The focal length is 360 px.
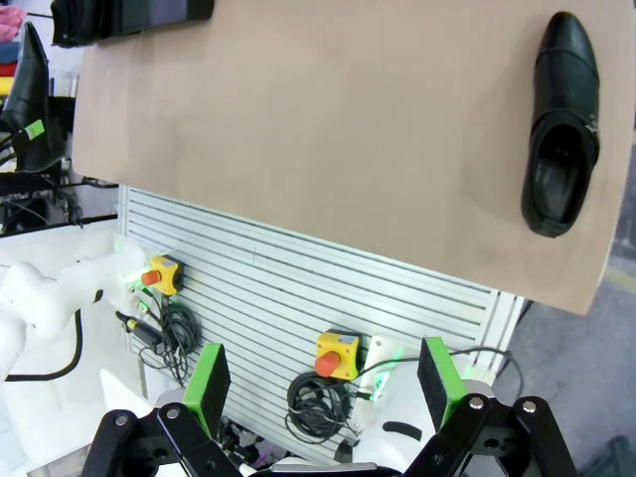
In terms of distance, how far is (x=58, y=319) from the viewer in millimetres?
644

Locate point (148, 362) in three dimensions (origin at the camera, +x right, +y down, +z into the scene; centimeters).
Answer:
(-53.4, 36.9, 101.8)

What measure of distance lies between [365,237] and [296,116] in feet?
0.664

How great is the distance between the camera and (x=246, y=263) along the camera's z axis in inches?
30.70

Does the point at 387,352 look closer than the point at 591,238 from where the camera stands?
No

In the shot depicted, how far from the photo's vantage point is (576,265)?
37.0 cm

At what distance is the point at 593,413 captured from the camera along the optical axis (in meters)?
1.074

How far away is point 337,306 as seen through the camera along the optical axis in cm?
69.3

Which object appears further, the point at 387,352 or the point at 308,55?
the point at 387,352

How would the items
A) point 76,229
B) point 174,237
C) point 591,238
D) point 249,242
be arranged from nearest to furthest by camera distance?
1. point 591,238
2. point 249,242
3. point 174,237
4. point 76,229

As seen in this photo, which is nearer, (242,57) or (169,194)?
(242,57)

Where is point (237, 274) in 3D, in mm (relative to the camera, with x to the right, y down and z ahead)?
(-181, 66, 800)

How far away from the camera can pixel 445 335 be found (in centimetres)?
60.1

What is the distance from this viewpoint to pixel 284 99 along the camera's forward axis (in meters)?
0.512

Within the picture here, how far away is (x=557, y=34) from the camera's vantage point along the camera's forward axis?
0.295m

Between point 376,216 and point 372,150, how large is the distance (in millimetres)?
89

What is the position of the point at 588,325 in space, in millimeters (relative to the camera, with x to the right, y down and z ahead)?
(1021, 301, 1063)

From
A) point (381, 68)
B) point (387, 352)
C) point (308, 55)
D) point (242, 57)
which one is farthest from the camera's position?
point (387, 352)

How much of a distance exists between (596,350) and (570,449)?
0.513m

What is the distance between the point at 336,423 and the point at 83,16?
1.019 m

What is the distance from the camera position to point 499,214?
408mm

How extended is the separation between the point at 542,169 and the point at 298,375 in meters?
0.617

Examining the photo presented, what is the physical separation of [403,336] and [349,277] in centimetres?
15.0
